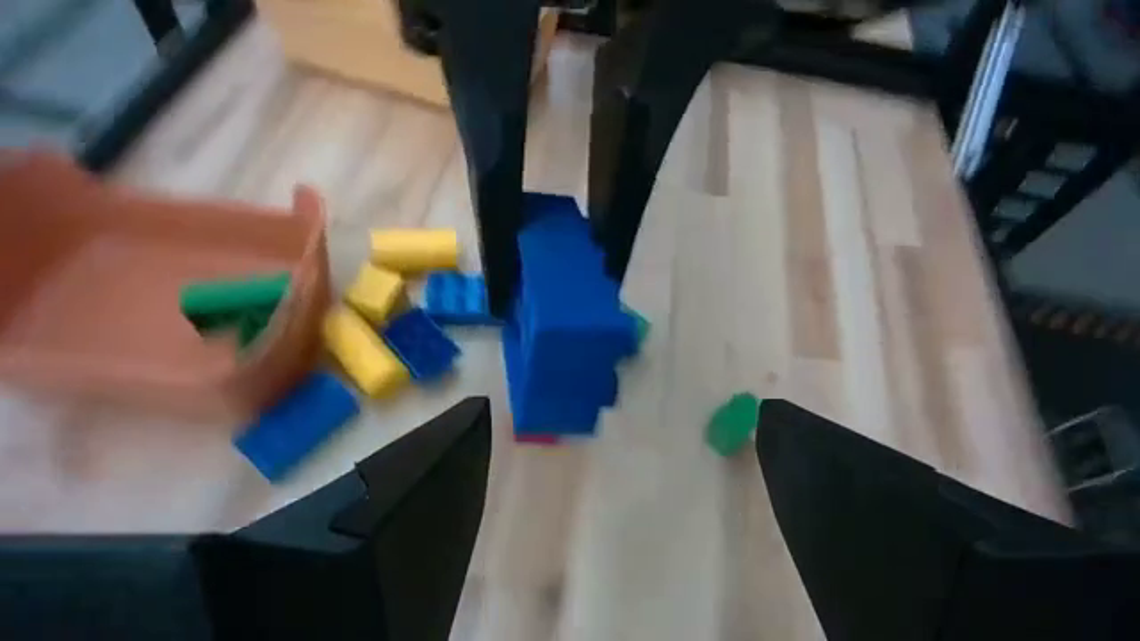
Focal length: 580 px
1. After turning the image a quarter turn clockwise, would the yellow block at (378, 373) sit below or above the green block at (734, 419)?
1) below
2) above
2
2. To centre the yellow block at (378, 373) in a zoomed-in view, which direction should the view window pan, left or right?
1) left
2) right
1
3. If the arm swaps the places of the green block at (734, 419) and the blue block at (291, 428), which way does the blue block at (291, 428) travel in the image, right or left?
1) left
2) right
2
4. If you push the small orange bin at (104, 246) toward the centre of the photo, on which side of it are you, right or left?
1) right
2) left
2
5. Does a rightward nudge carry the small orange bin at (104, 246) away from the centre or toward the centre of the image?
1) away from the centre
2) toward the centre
2
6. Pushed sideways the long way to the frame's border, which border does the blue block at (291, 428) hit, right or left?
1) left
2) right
2
